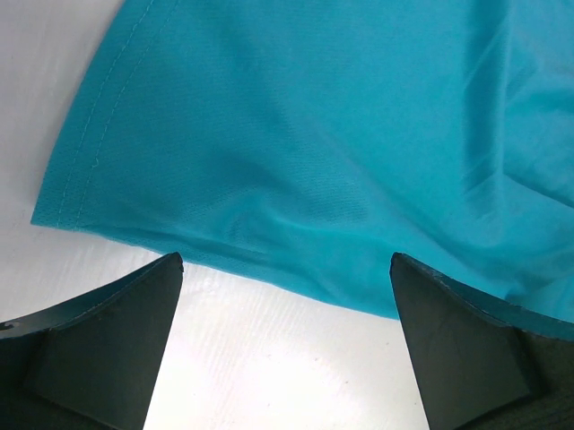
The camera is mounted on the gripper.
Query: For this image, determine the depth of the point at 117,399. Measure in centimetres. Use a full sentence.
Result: The camera is separated from the point at 117,399 by 9.4 cm.
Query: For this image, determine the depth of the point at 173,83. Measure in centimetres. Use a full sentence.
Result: The camera is separated from the point at 173,83 by 14.6 cm.
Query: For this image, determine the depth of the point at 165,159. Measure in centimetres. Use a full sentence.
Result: The camera is separated from the point at 165,159 by 15.6 cm.
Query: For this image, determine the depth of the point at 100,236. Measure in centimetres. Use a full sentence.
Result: The camera is separated from the point at 100,236 by 15.5 cm.
